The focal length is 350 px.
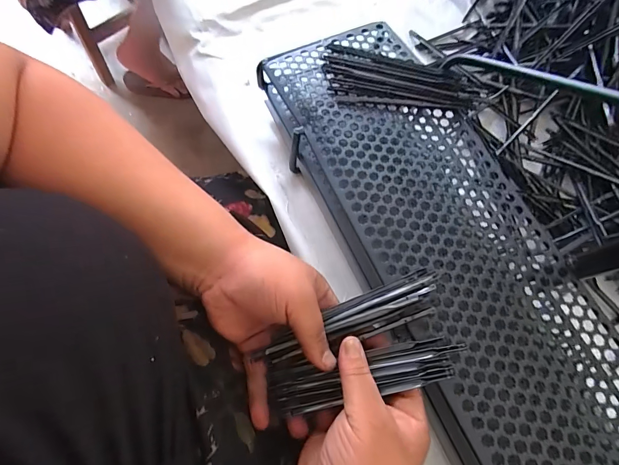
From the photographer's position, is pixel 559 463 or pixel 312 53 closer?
pixel 559 463

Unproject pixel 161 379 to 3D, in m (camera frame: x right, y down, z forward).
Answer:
(-0.081, 0.080, 0.193)

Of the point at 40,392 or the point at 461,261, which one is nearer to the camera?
the point at 40,392

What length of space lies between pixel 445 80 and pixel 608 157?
0.682ft

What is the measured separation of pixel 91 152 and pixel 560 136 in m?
0.464

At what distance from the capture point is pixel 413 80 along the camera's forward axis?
0.334 metres

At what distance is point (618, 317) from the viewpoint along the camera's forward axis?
0.346 m

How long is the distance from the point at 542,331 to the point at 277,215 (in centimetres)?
25.1

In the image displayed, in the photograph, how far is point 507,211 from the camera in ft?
0.978

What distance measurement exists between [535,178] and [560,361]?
0.209 m

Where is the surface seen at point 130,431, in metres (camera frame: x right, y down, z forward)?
(-0.083, 0.092, 0.163)

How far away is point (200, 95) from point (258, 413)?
0.372m

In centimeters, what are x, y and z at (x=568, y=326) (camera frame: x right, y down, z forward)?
(19.8, 7.2, 26.9)

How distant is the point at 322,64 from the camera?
352mm

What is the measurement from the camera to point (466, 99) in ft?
1.061

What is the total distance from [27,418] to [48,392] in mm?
10

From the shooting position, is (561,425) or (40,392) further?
(561,425)

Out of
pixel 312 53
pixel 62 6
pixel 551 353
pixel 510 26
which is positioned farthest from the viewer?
pixel 62 6

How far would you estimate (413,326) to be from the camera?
26.6 centimetres

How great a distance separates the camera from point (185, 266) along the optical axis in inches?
10.06

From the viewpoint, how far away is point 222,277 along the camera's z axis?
250 millimetres

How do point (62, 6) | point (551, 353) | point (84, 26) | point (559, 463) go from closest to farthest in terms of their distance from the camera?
point (559, 463) < point (551, 353) < point (62, 6) < point (84, 26)

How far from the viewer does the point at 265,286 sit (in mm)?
237
